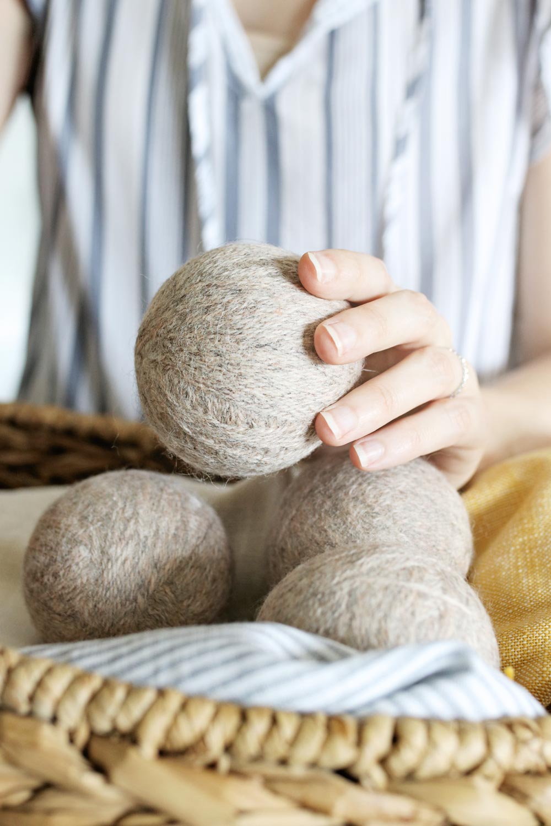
Q1. How far does the beige felted ball at (381,601) extend at its longest? A rough figure will do. Tell me briefly.
A1. Approximately 7 centimetres.

Q2. What is the distance between the beige felted ball at (381,601) and the folded striped cloth at (304,672), measured point to point? A rough figure will do. Tell me briefly.
A2. Best guess: 4 centimetres.

Q3. Tell me the distance between the camera and the beige felted ball at (381,601). A rough figure will do. Tell me briefly.
A3. Approximately 31 centimetres.

